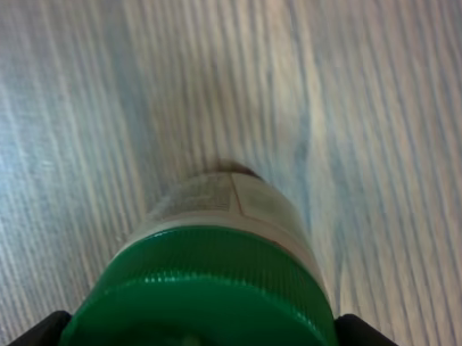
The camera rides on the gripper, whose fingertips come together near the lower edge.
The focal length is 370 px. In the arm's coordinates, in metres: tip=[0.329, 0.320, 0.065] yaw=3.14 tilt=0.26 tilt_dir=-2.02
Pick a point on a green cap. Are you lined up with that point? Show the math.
Green cap: pixel (206, 280)
Spot straight below the gripper: (213, 333)
Gap right in the image ≈ -0.003 m
Gap up in the image ≈ 0.024 m
Image right, in the arm's axes = (cos(yaw), sin(yaw)) = (cos(3.14), sin(3.14)) = (-1.000, 0.002)
Image up, in the arm's axes = (-sin(yaw), cos(yaw)) = (-0.002, -1.000)
Move = gap right · image right + gap up · image up = -0.003 · (-1.000, 0.002) + 0.024 · (-0.002, -1.000) = (0.003, -0.024) m
Goal = tip + move = (0.329, 0.320) + (0.003, -0.024) = (0.332, 0.296) m
Distance to move = √(0.003² + (-0.024)²) = 0.024 m
Lined up (within 0.02 m)? 0.024 ≥ 0.02, so no
